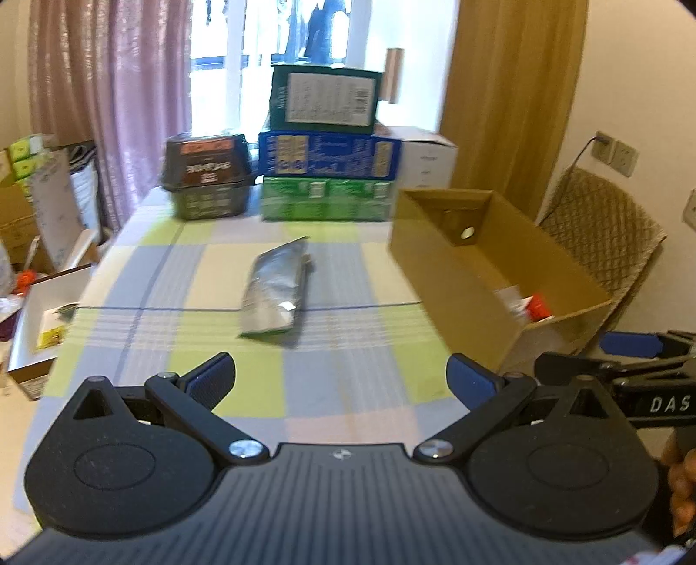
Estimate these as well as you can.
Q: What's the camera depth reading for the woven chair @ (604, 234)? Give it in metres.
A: 0.692
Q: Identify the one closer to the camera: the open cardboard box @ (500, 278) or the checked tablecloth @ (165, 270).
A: checked tablecloth
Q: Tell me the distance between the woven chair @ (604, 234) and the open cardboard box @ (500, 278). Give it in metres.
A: 0.468
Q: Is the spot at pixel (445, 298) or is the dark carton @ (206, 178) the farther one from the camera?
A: dark carton @ (206, 178)
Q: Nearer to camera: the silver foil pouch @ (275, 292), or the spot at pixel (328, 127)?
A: silver foil pouch @ (275, 292)
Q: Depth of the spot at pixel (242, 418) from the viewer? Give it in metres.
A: 0.320
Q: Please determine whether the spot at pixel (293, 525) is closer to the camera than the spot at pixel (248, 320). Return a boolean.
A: True
